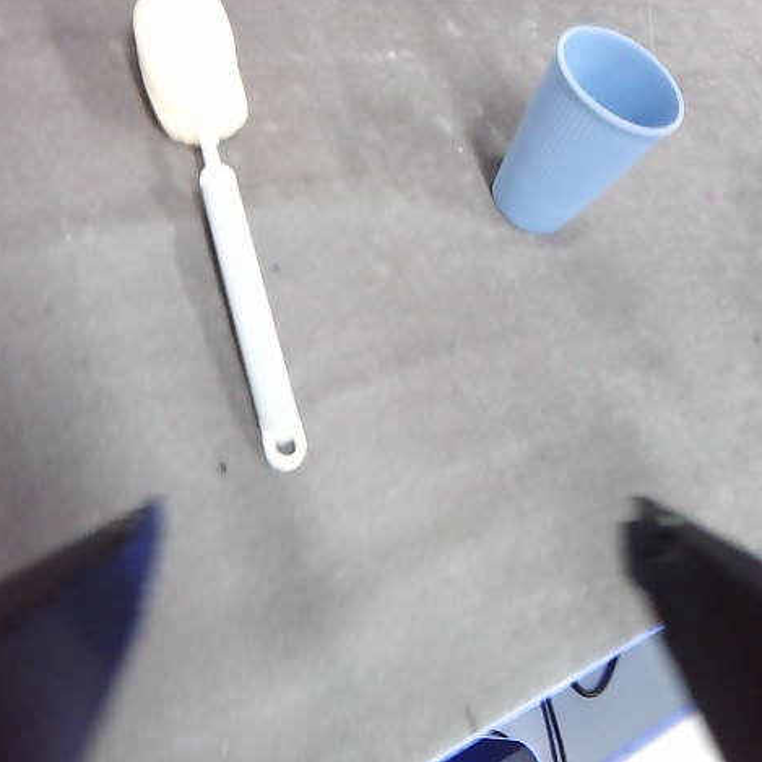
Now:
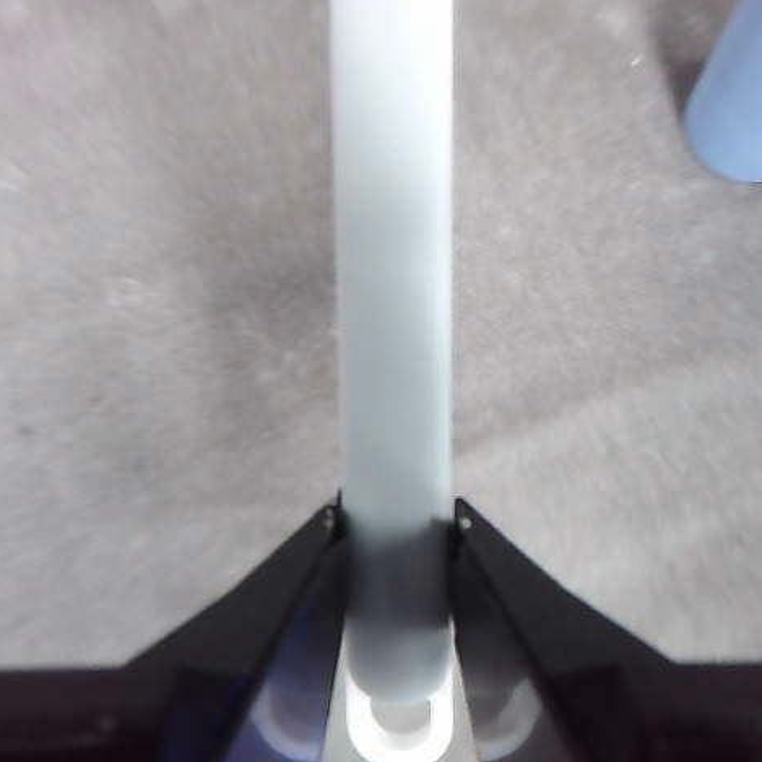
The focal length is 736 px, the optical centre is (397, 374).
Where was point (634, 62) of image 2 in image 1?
[459, 150]
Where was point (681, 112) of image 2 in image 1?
[491, 186]
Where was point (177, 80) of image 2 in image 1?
[129, 100]
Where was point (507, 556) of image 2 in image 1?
on the gripper
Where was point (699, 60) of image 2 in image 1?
[500, 156]
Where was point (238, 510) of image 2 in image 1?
[172, 405]
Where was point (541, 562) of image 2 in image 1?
[408, 460]
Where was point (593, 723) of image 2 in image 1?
on the gripper
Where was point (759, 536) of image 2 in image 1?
[555, 453]
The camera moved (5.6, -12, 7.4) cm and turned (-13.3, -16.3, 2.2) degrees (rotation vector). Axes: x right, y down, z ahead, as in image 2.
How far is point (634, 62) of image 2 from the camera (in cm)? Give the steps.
Same point in image 1: (459, 150)
Lens distortion: small
Corrected for the turn = (459, 150) rotated by (13.3, 16.3, -2.2) degrees = (688, -88)
Shift in y = -88 - 62 = -150 px
Pixels from centre = -88 - 374 = -462 px
Depth = (focal length * move down - pixels from centre * move ahead) / shift = (736 * (-12) - (-462) * 7.4) / (-150) = (-8832 - (-3418.8)) / (-150) = -5413.2 / (-150) = 36.1 cm
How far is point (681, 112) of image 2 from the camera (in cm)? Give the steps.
Same point in image 1: (491, 186)
Lens distortion: small
Corrected for the turn = (491, 186) rotated by (13.3, 16.3, -2.2) degrees = (728, -47)
Shift in y = -47 - 112 = -159 px
Pixels from centre = -47 - 374 = -421 px
Depth = (focal length * move down - pixels from centre * move ahead) / shift = (736 * (-12) - (-421) * 7.4) / (-159) = (-8832 - (-3115.4)) / (-159) = -5716.6 / (-159) = 36.0 cm
